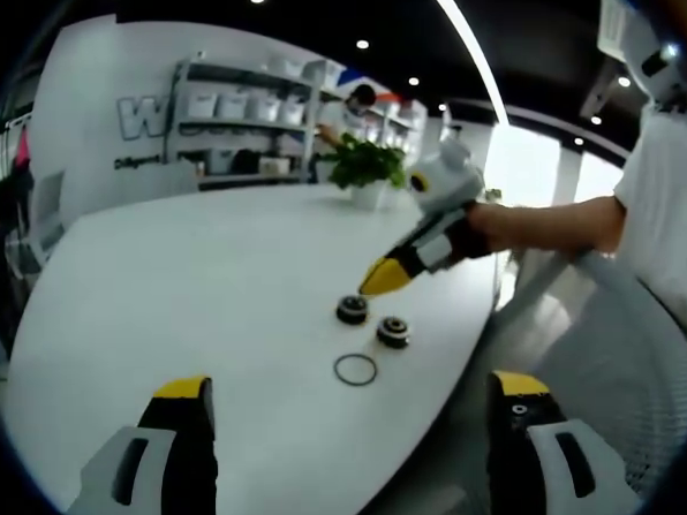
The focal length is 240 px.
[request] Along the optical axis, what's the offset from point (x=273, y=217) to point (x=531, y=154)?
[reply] It's 2.81 meters deeper.
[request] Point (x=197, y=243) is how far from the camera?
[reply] 0.46 meters.
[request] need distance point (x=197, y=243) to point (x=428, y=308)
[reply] I get 0.47 meters.
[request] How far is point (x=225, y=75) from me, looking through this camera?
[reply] 1.68 meters, roughly.
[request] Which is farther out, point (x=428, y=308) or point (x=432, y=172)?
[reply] Point (x=428, y=308), by depth.
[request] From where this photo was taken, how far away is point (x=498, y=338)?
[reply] The camera is 0.31 meters from point (x=498, y=338).
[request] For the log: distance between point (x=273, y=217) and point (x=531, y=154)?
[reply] Somewhere around 5.24 meters.
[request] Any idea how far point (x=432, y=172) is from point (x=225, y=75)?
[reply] It's about 2.55 meters.
